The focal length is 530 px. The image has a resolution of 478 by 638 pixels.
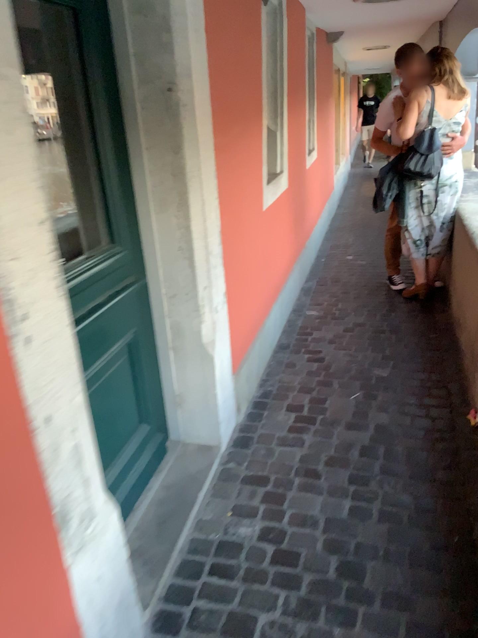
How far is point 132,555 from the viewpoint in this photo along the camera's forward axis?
171 centimetres

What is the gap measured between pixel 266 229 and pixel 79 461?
2.10 m

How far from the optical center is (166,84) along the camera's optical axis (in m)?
1.79

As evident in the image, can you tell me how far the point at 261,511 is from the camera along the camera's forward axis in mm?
1937

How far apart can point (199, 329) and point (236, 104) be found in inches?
40.2

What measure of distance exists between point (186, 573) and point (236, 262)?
1.30m

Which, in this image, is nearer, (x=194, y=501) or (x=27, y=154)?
(x=27, y=154)

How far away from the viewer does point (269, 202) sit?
315cm

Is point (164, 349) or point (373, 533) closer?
point (373, 533)

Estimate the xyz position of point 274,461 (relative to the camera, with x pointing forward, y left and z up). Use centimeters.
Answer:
(221, -15, -62)

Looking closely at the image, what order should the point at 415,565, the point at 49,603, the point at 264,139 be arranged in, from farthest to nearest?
the point at 264,139 → the point at 415,565 → the point at 49,603

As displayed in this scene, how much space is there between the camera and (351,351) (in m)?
3.15

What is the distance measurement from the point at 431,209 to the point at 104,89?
8.45 feet

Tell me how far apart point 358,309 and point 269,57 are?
1.76 meters

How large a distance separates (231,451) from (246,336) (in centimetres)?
59

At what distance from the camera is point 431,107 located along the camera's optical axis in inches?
138

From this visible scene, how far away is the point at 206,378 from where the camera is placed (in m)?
2.19

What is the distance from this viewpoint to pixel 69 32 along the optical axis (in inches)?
64.8

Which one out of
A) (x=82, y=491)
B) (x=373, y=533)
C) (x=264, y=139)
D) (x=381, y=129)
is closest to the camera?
(x=82, y=491)

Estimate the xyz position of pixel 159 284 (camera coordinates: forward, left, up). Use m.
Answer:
(2.07, 0.31, 0.11)

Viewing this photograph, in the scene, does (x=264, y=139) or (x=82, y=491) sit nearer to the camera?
(x=82, y=491)

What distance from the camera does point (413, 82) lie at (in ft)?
11.5

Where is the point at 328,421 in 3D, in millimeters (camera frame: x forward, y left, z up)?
(2469, -421, -506)
